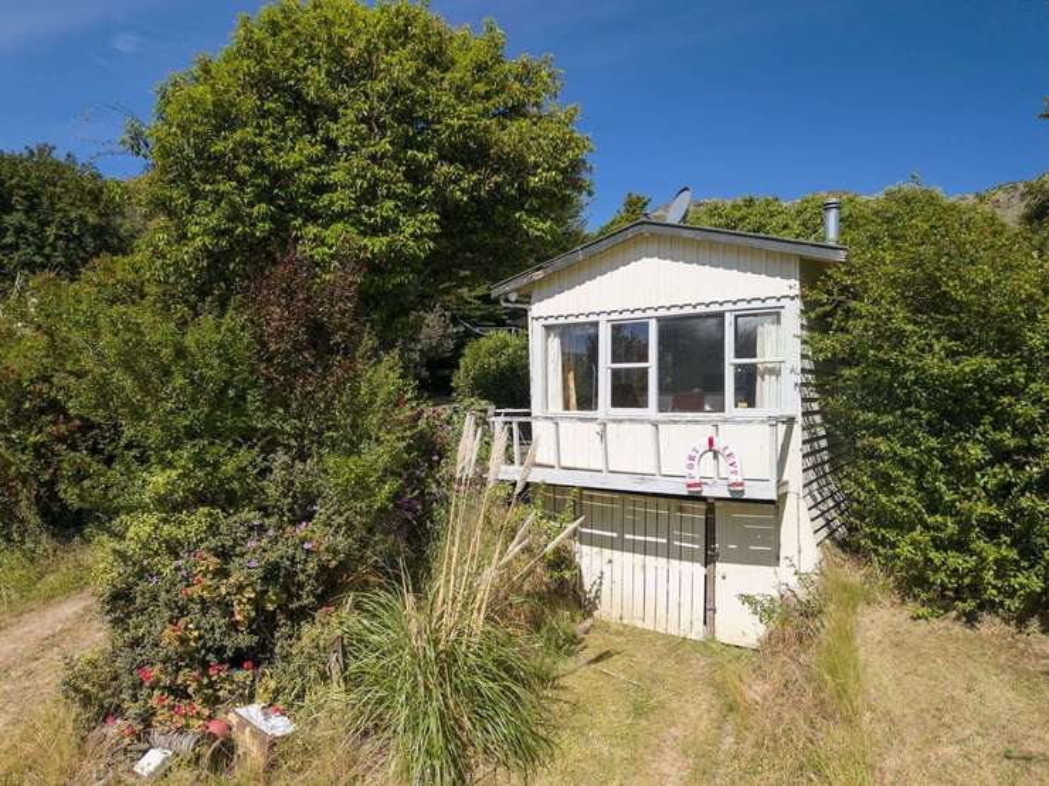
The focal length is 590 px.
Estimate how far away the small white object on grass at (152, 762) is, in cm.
450.0
